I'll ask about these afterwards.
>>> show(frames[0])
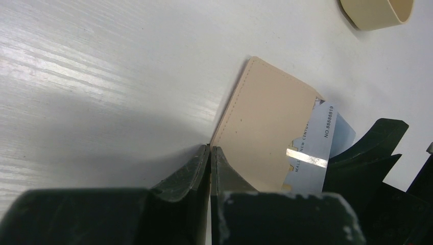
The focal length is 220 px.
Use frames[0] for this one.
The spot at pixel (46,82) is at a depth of 3.9 inches.
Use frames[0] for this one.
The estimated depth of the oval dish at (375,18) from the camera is 9.3 inches.
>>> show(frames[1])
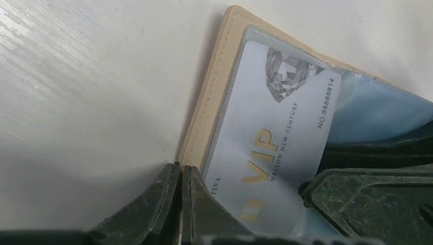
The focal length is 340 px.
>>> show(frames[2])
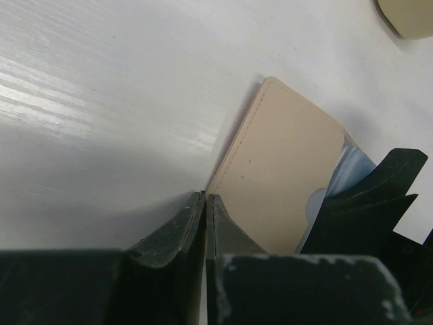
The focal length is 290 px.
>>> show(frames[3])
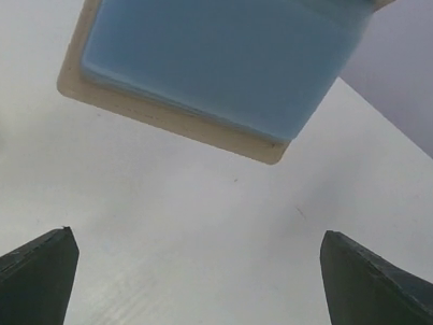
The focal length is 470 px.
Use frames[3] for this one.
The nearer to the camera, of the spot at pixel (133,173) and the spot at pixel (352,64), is the spot at pixel (133,173).
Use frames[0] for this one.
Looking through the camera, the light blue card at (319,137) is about 7.2 inches away.
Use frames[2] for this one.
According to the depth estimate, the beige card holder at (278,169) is 7.0 inches from the camera.
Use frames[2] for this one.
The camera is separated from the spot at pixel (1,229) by 4.1 inches.
